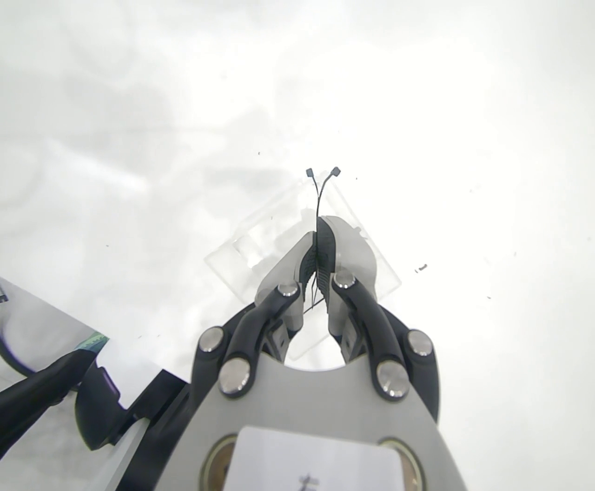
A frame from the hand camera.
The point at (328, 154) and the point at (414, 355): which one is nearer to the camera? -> The point at (414, 355) is closer to the camera.
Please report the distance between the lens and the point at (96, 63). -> Its depth is about 137 mm.
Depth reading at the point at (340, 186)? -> Maybe 165 mm.
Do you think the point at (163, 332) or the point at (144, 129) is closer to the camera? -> the point at (144, 129)
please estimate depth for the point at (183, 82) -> The camera is 143 mm from the point at (183, 82).
